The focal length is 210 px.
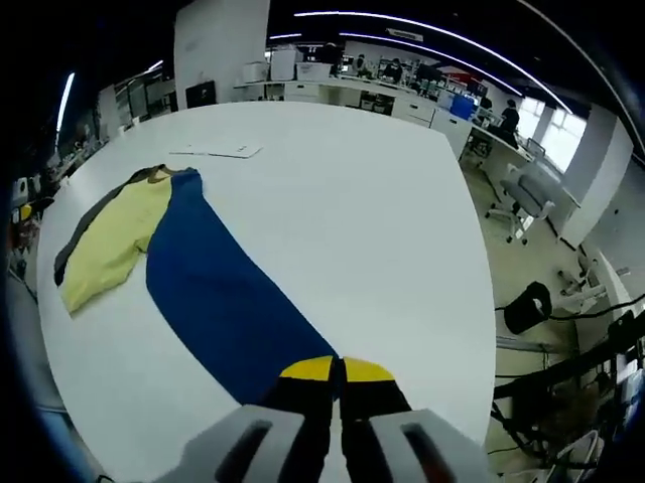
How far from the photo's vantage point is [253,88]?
6.546 feet

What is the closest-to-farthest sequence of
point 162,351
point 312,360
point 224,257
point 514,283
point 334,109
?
point 312,360
point 162,351
point 224,257
point 334,109
point 514,283

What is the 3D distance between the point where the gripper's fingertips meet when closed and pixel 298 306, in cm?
7.3

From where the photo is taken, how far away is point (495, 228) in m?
1.771

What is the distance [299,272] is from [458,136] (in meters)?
2.208

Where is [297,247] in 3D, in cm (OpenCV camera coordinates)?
(-3.9, -1.2, 22.9)

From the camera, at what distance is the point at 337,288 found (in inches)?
7.93

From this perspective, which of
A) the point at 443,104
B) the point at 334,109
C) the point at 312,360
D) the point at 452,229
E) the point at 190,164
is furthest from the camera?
the point at 443,104

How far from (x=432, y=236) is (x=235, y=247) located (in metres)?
0.246

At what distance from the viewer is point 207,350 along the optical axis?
142 mm

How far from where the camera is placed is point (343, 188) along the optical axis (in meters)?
0.309

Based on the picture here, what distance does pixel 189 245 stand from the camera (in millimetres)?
208

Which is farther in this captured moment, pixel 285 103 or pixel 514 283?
pixel 514 283

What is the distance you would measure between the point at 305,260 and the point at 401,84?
230.36 inches

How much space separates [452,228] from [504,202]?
2.713m

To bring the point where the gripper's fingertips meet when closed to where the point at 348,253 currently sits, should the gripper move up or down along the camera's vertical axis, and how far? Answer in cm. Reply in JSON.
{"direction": "up", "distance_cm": 6.0}

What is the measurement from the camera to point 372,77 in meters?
3.531

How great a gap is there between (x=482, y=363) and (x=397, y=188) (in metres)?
0.285

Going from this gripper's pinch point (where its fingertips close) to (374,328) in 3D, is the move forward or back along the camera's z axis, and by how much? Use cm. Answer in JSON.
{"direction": "forward", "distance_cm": 5.1}

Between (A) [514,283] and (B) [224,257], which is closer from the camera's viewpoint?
(B) [224,257]

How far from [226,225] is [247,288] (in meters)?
0.103

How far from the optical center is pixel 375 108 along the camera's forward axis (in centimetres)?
365.9

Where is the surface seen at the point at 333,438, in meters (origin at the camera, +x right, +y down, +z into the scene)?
(-0.001, 0.135, 0.116)

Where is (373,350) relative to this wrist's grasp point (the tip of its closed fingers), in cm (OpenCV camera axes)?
(2.2, 2.4, 3.8)

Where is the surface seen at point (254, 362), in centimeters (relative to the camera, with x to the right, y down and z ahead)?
(-6.0, 8.0, 13.9)

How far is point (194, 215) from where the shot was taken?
0.241 m

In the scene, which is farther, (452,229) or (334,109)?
(334,109)
